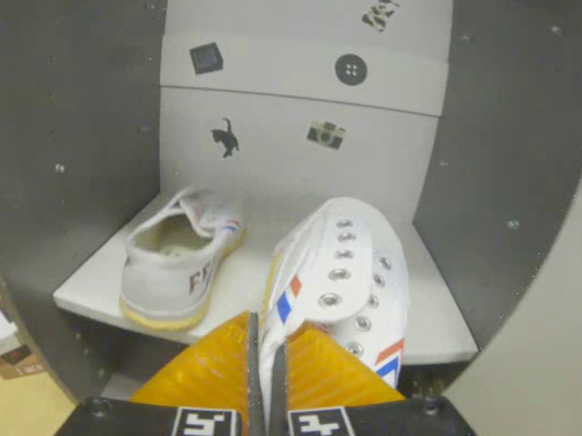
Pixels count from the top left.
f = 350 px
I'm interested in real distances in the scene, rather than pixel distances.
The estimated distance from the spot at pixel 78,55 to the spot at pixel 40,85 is 6 cm.
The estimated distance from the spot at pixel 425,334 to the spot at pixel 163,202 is 36 cm.
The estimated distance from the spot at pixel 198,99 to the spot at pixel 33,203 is 26 cm.
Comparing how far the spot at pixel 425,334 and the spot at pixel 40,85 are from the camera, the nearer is the spot at pixel 40,85.
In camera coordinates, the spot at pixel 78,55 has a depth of 22 cm.
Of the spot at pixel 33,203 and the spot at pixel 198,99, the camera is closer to the spot at pixel 33,203.
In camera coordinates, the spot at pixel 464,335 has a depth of 26 cm.
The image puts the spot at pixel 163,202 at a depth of 45 cm.
